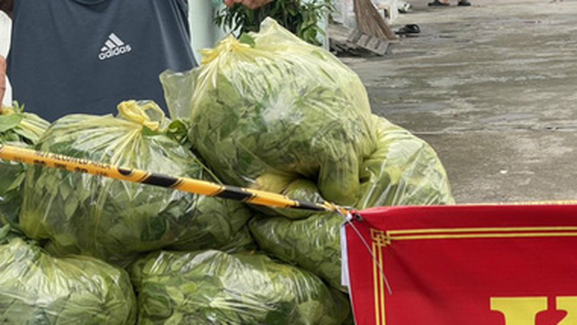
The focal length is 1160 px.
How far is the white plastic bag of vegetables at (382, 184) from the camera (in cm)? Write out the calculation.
Edges: (284, 262), (428, 142)
True size ≈ 30.2 cm
Size in the image = √((428 - 284)² + (262 - 142)²) = 187 px
Distance = focal length × true size / size in the image = 1160 × 30.2 / 187 = 187.3 cm
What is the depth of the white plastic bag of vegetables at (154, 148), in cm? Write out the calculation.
Edges: (19, 210), (250, 210)
True size ≈ 35.8 cm
Size in the image = 250 - 19 = 231 px
Distance = focal length × true size / size in the image = 1160 × 35.8 / 231 = 179.8 cm
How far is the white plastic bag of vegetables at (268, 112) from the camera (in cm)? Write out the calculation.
Edges: (168, 111), (372, 111)
True size ≈ 31.8 cm
Size in the image = 372 - 168 = 204 px
Distance = focal length × true size / size in the image = 1160 × 31.8 / 204 = 180.8 cm
